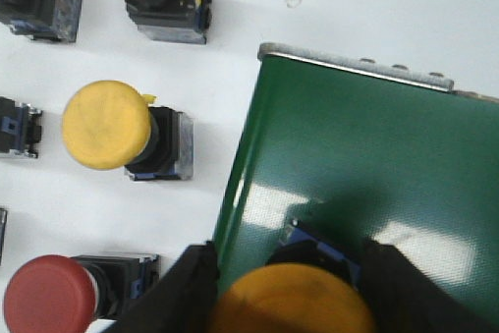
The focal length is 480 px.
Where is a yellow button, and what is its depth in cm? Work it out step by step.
Location: (106, 124)
Opposite edges: (62, 125), (149, 125)
Size in pixels = 149 - 62 = 87 px
Actual size ≈ 3.7 cm
Depth = focal length × actual size / size in pixels = 480 × 3.7 / 87 = 20.4 cm
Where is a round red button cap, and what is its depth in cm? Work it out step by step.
Location: (49, 294)
Opposite edges: (4, 303), (94, 303)
Size in pixels = 94 - 4 = 90 px
Actual size ≈ 3.7 cm
Depth = focal length × actual size / size in pixels = 480 × 3.7 / 90 = 19.7 cm
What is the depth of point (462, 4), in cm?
26.3
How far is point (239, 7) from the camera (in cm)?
27.8
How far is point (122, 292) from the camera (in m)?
0.224
